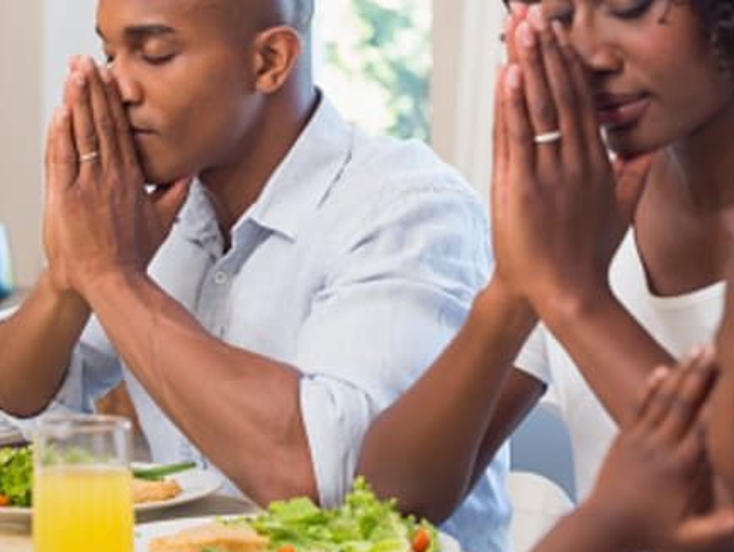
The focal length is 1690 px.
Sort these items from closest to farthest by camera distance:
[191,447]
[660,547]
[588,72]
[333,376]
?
[660,547] < [588,72] < [333,376] < [191,447]

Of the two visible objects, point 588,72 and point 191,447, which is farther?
point 191,447

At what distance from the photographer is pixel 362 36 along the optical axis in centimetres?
397

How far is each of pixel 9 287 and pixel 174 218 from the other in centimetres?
203

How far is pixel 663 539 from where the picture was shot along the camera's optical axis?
1.09 meters

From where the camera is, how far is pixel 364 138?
2175mm

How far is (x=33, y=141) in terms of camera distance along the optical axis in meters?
4.37

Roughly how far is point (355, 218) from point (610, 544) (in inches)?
38.6

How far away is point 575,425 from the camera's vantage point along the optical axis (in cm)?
183

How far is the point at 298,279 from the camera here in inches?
81.6

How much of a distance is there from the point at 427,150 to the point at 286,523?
2.50 ft

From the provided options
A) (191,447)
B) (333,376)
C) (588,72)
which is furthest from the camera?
(191,447)

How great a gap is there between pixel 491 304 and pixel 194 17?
23.8 inches

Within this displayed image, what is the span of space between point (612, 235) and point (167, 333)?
1.76ft

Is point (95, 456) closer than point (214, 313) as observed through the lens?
Yes

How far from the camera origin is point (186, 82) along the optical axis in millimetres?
2003

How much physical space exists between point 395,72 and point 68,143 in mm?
1979

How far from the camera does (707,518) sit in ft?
3.53

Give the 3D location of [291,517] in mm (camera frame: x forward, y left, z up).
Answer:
(1531, 68, -217)

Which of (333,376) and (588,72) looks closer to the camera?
(588,72)

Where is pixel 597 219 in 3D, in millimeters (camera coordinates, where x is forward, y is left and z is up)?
(1539, -211, 51)

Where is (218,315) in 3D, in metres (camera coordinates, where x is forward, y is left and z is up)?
(2.16, 0.19, -0.05)

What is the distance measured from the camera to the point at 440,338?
1906mm
